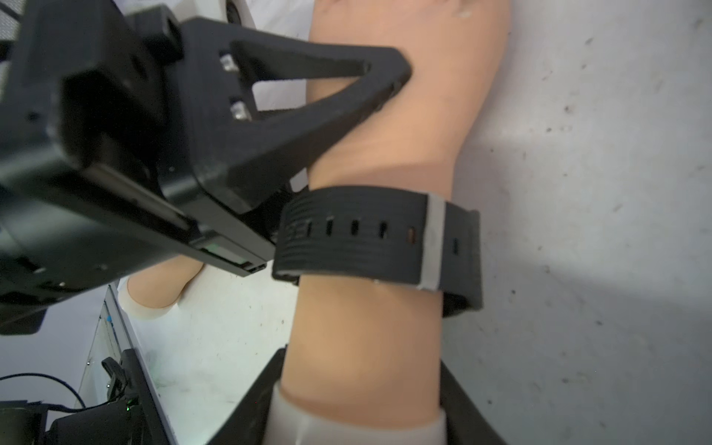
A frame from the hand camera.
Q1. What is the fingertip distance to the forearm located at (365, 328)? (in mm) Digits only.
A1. 40

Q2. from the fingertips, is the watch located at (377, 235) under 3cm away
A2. no

